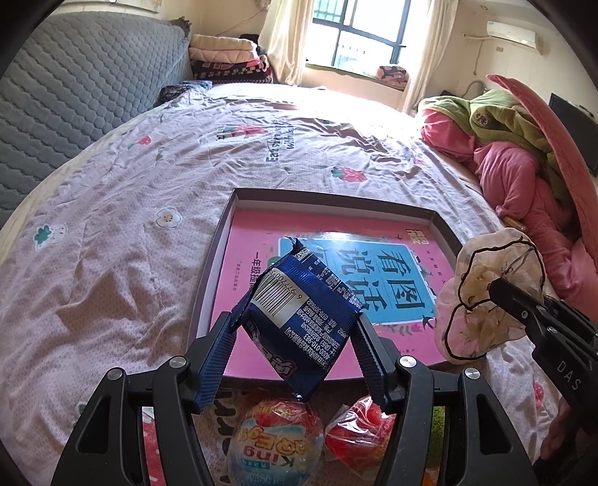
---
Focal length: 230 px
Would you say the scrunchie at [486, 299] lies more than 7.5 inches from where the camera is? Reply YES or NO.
NO
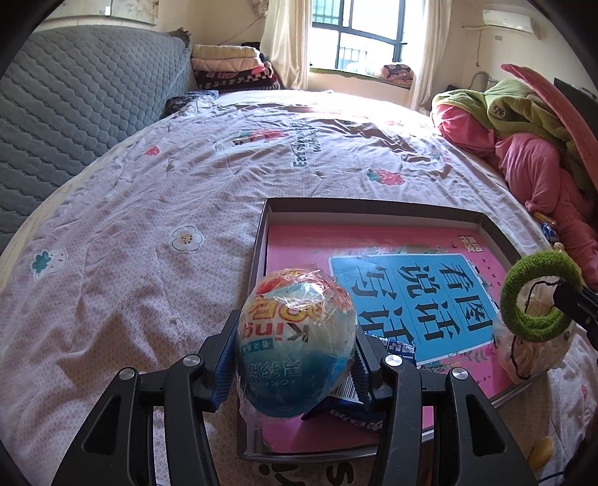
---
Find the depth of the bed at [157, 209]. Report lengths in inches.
9.6 inches
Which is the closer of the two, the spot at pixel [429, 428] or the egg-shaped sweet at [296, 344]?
the egg-shaped sweet at [296, 344]
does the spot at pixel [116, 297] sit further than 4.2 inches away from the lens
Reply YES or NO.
YES
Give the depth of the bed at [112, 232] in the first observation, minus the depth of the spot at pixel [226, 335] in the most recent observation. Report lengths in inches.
5.0 inches
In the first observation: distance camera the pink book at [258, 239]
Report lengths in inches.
10.2 inches
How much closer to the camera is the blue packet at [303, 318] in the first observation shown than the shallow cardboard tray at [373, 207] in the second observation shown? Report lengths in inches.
5.8 inches
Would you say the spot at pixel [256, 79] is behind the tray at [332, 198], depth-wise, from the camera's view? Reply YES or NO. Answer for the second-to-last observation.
YES
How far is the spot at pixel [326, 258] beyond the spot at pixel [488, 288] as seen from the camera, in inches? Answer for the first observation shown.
5.2 inches
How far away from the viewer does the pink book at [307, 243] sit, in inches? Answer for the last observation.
9.0 inches
